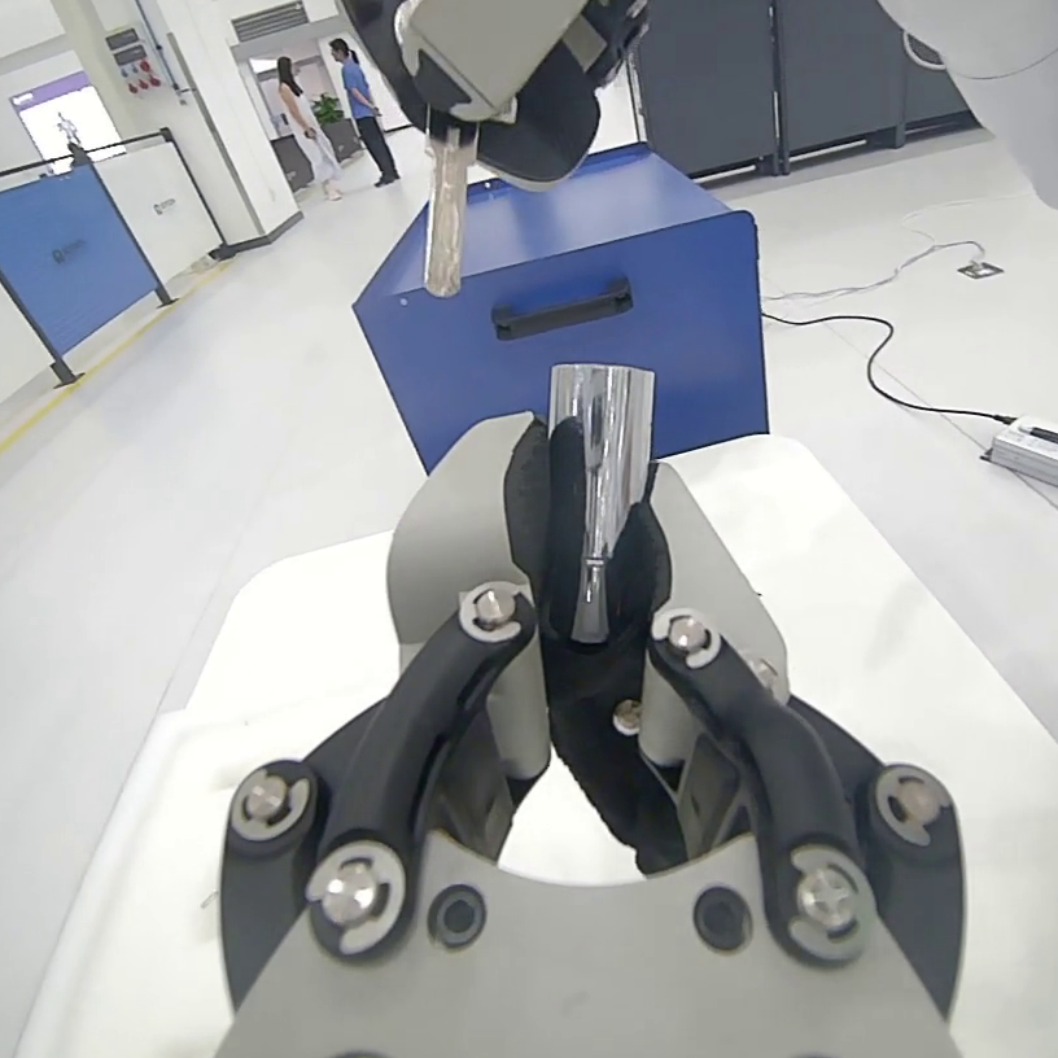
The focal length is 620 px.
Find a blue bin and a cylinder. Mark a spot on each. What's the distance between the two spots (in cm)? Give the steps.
Blue bin: pixel (625, 262), depth ≈ 60.8 cm
Cylinder: pixel (597, 405), depth ≈ 12.1 cm
Difference in the image plane ≈ 20.1 cm
Depth difference = 60.8 − 12.1 = 48.7 cm
Straight-line distance = √(difference in the image plane² + depth difference²) = √(20.1² + 48.7²) = 52.7 cm
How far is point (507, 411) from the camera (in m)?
0.685
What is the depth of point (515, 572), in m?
0.098
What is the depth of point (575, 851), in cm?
35.5
